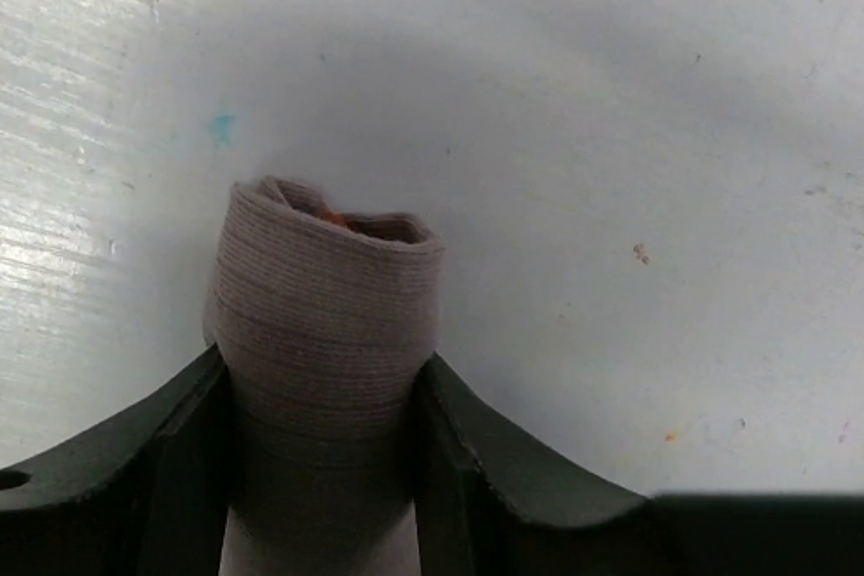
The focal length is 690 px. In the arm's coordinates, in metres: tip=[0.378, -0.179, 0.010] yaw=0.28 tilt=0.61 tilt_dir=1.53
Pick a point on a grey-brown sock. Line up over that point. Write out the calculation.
Grey-brown sock: at (329, 325)
Where the gripper would land: (324, 357)
Gap right in the image ≈ -0.003 m
Gap up in the image ≈ 0.019 m
Image right, in the arm's axes = (cos(yaw), sin(yaw)) = (cos(0.28), sin(0.28)) = (0.961, 0.276)
Image up, in the arm's axes = (-sin(yaw), cos(yaw)) = (-0.276, 0.961)
Move = gap right · image right + gap up · image up = -0.003 · (0.961, 0.276) + 0.019 · (-0.276, 0.961) = (-0.008, 0.017) m
New position = tip + move = (0.378, -0.179) + (-0.008, 0.017) = (0.370, -0.162) m
Length of the move = √((-0.008)² + 0.017²) = 0.019 m
Lined up before the move (within 0.02 m)? 0.019 < 0.02, so yes
